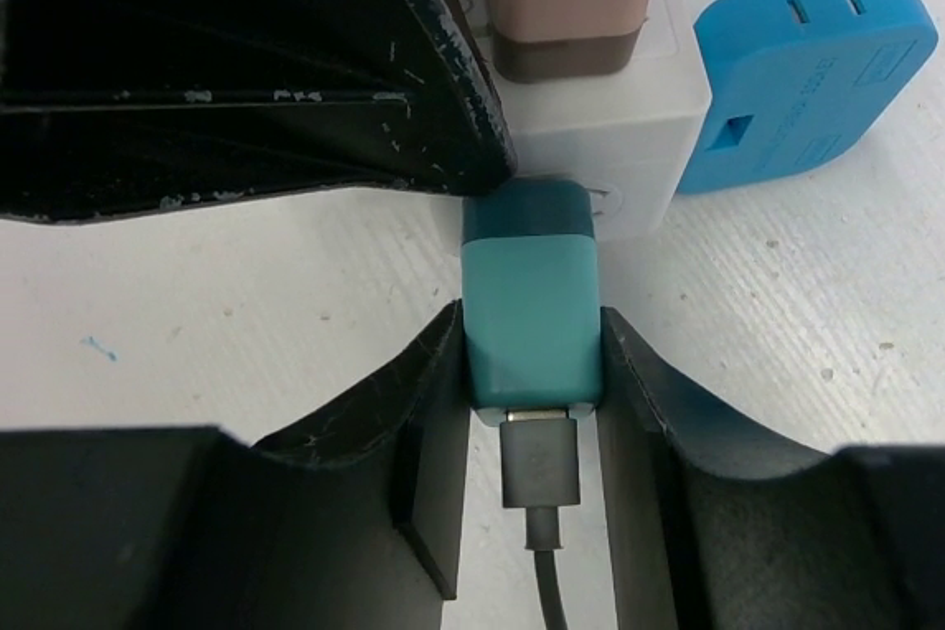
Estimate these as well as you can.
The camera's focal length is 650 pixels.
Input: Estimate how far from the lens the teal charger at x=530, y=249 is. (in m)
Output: 0.12 m
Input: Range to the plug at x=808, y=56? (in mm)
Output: 132 mm
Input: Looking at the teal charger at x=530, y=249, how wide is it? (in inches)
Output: 1 in
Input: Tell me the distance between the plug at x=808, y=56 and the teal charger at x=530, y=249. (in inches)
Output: 3 in
